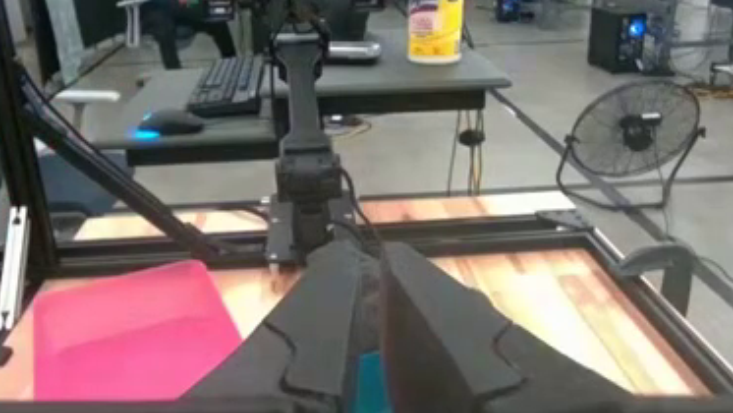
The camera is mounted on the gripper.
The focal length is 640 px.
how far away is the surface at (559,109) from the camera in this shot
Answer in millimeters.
4095 mm
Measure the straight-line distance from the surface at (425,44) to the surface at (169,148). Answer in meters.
0.530 m
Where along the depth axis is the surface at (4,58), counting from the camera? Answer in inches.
27.2 in
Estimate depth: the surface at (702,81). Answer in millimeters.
4346 mm
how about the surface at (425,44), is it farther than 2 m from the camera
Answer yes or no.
No
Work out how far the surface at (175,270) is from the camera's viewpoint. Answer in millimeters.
719 mm
